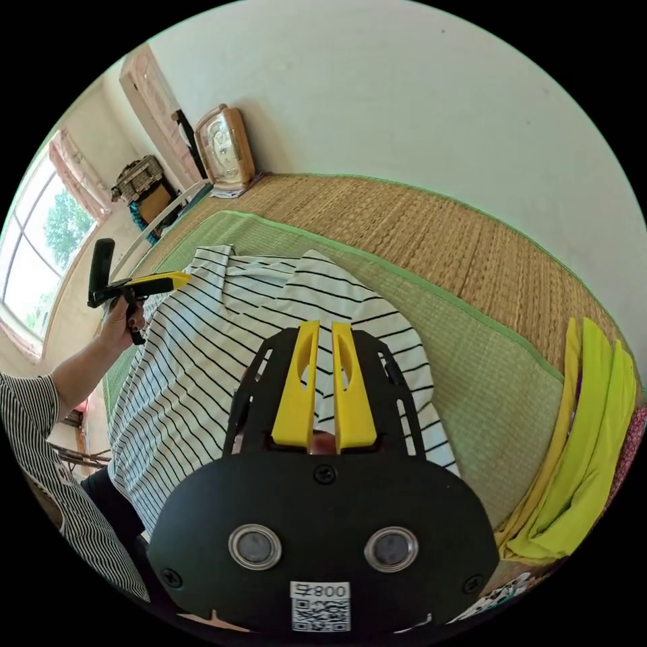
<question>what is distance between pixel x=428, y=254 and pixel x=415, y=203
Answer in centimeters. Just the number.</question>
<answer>16.3</answer>
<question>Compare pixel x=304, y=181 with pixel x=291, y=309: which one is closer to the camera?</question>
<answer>pixel x=291, y=309</answer>
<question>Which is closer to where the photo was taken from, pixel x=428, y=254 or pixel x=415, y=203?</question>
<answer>pixel x=428, y=254</answer>
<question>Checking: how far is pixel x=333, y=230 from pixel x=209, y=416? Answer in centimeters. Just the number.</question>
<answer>40.6</answer>
